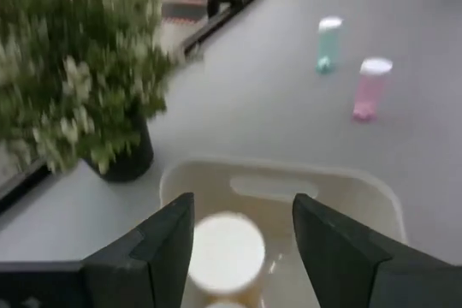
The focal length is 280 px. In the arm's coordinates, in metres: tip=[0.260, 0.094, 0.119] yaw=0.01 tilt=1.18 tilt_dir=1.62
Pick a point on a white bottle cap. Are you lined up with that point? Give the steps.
White bottle cap: pixel (225, 251)
Spot straight below the gripper: (250, 273)
Error right in the image ≈ -0.013 m
Error up in the image ≈ 0.013 m
Image right, in the arm's axes = (cos(yaw), sin(yaw)) = (cos(0.01), sin(0.01)) = (1.000, 0.010)
Image up, in the arm's axes = (-sin(yaw), cos(yaw)) = (-0.010, 1.000)
Move = error right × image right + error up × image up = -0.013 × (1.000, 0.010) + 0.013 × (-0.010, 1.000) = (-0.013, 0.013) m
Target = tip + move = (0.260, 0.094) + (-0.013, 0.013) = (0.247, 0.107) m
Length of the move = √((-0.013)² + 0.013²) = 0.018 m
Lined up (within 0.02 m)? 0.018 < 0.02, so yes
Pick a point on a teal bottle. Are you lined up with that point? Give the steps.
Teal bottle: pixel (328, 43)
Spot straight below the gripper: (250, 273)
Error right in the image ≈ 0.129 m
Error up in the image ≈ 0.300 m
Image right, in the arm's axes = (cos(yaw), sin(yaw)) = (cos(0.01), sin(0.01)) = (1.000, 0.010)
Image up, in the arm's axes = (-sin(yaw), cos(yaw)) = (-0.010, 1.000)
Move = error right × image right + error up × image up = 0.129 × (1.000, 0.010) + 0.300 × (-0.010, 1.000) = (0.126, 0.301) m
Target = tip + move = (0.260, 0.094) + (0.126, 0.301) = (0.386, 0.395) m
Length of the move = √(0.126² + 0.301²) = 0.326 m
Lined up (within 0.02 m)? 0.326 ≥ 0.02, so no
